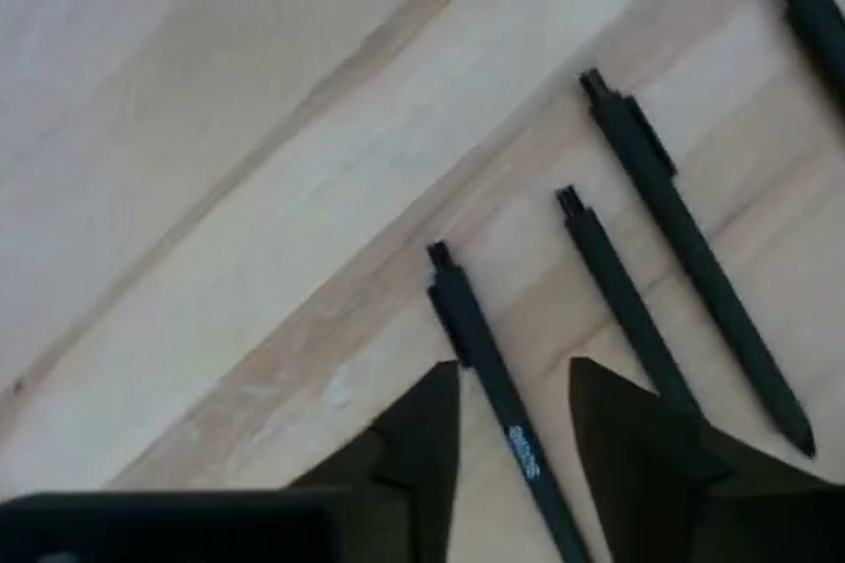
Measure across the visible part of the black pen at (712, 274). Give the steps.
True size ≈ 15.1 cm
Endpoints: (592, 69), (815, 449)
Apparent size = √((815 - 592)² + (449 - 69)²) = 441 px
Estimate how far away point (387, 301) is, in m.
0.17
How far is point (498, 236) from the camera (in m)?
0.17
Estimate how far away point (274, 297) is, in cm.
16.8
